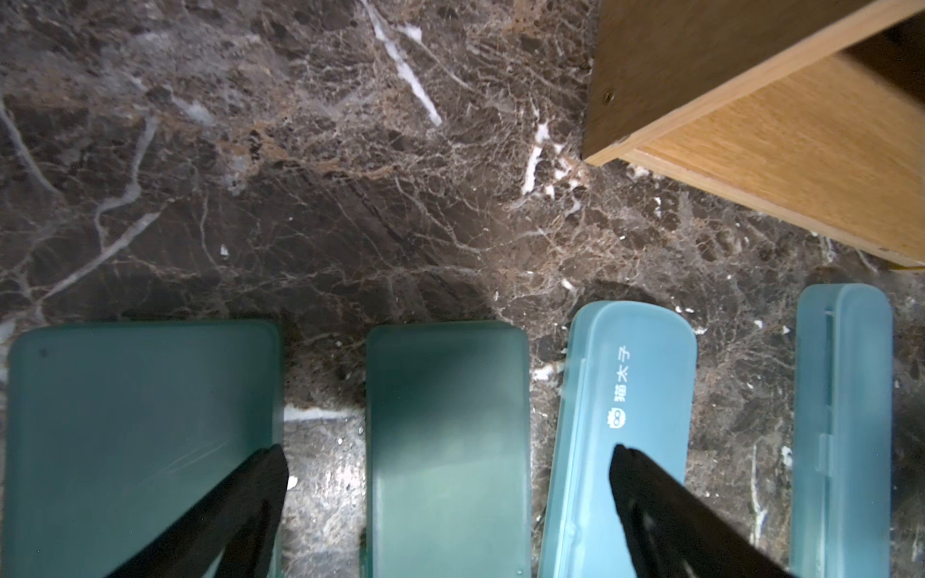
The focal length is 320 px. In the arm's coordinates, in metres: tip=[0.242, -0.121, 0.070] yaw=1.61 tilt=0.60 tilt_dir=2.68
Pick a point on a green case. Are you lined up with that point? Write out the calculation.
Green case: pixel (448, 374)
Spot straight below the gripper: (429, 424)
Offset right in the picture ≈ 0.007 m
Offset up in the picture ≈ 0.017 m
Picture right, in the arm's axes = (cos(yaw), sin(yaw)) = (cos(1.61), sin(1.61)) = (-0.039, 0.999)
Picture up, in the arm's axes = (-sin(yaw), cos(yaw)) = (-0.999, -0.039)
Move = offset right × picture right + offset up × picture up = 0.007 × (-0.039, 0.999) + 0.017 × (-0.999, -0.039) = (-0.017, 0.006) m
New position = tip + move = (0.242, -0.121) + (-0.017, 0.006) = (0.225, -0.115) m
Distance to move = √((-0.017)² + 0.006²) = 0.018 m
Lined up (within 0.02 m)? 0.018 < 0.02, so yes
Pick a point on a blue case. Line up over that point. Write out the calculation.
Blue case: pixel (631, 362)
Spot straight below the gripper: (429, 424)
Offset right in the picture ≈ 0.106 m
Offset up in the picture ≈ 0.015 m
Picture right, in the arm's axes = (cos(yaw), sin(yaw)) = (cos(1.61), sin(1.61)) = (-0.039, 0.999)
Picture up, in the arm's axes = (-sin(yaw), cos(yaw)) = (-0.999, -0.039)
Move = offset right × picture right + offset up × picture up = 0.106 × (-0.039, 0.999) + 0.015 × (-0.999, -0.039) = (-0.019, 0.105) m
New position = tip + move = (0.242, -0.121) + (-0.019, 0.105) = (0.223, -0.016) m
Distance to move = √((-0.019)² + 0.105²) = 0.107 m
Already lined up (within 0.02 m)? 0.107 ≥ 0.02, so no
